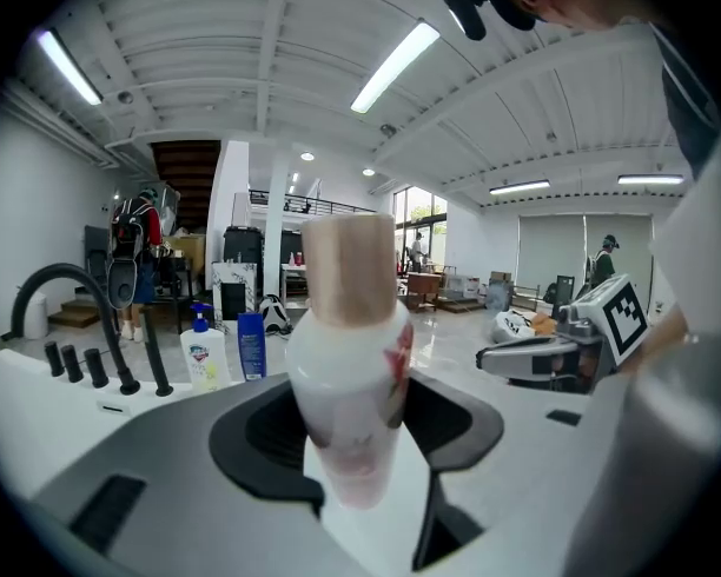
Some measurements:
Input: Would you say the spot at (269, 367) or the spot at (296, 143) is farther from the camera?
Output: the spot at (296, 143)
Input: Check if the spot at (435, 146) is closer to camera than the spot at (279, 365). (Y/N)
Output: N
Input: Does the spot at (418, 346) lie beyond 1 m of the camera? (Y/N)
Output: Y
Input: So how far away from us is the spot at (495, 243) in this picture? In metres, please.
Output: ~4.47 m
